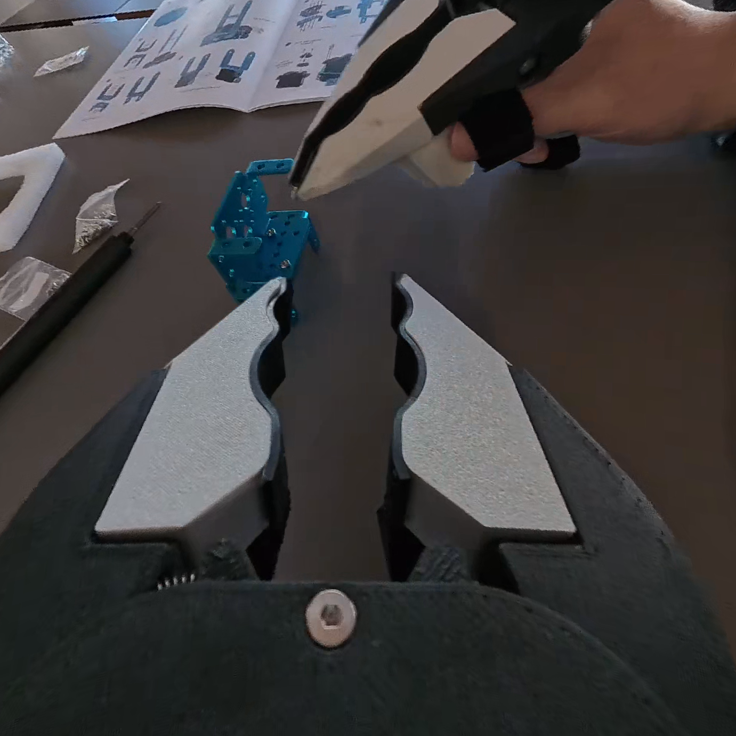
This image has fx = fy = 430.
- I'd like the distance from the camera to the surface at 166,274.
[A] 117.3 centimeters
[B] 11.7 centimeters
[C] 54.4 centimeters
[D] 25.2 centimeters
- D
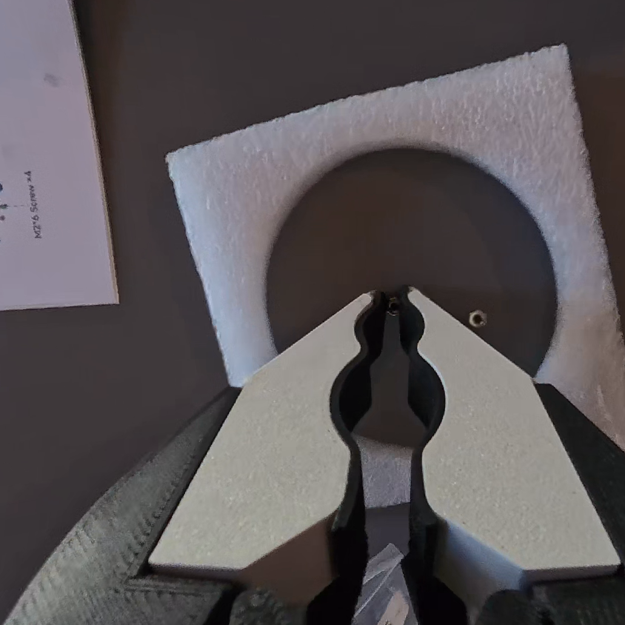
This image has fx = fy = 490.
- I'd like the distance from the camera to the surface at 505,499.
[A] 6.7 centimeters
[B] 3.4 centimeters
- A
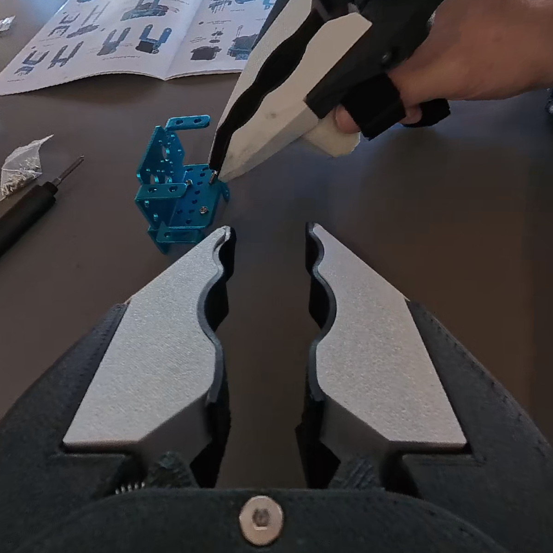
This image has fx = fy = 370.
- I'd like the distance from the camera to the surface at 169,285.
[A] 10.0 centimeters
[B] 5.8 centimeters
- A
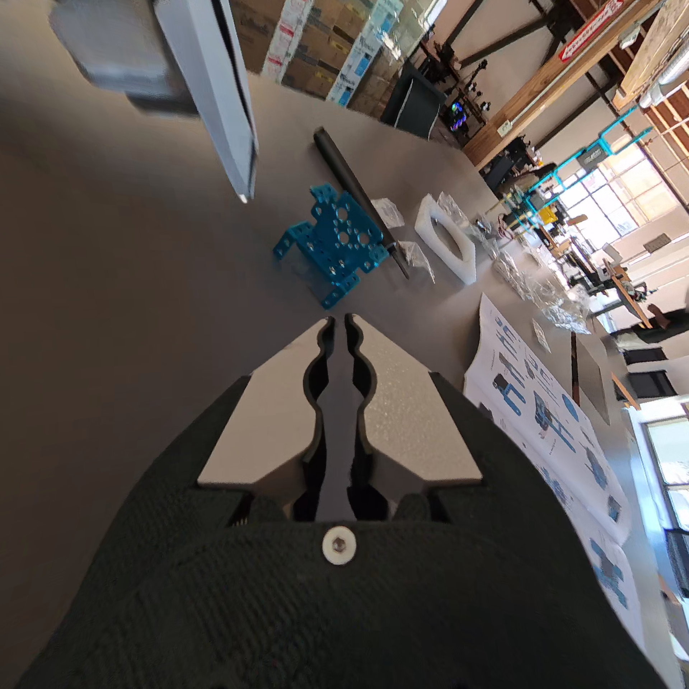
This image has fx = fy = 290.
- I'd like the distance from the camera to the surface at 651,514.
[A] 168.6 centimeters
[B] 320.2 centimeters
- A
